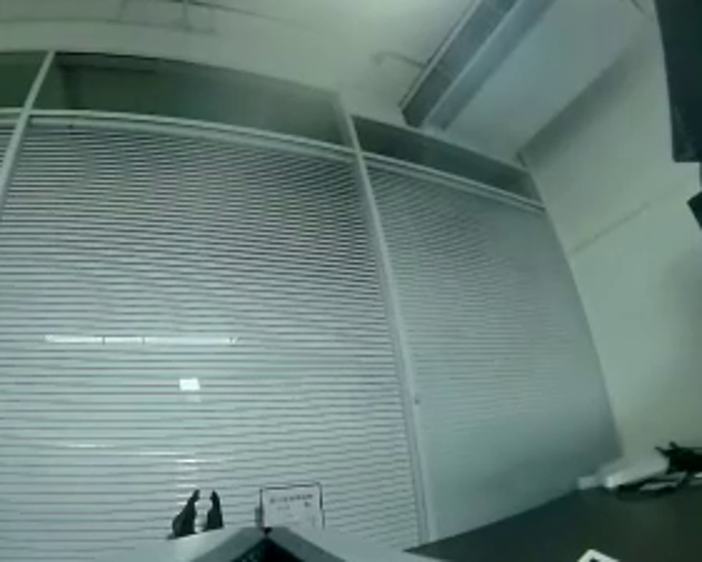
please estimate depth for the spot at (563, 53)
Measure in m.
1.71

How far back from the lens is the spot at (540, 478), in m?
1.35

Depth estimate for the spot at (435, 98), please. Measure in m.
1.93

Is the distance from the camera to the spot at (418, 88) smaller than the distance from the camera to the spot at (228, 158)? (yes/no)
No

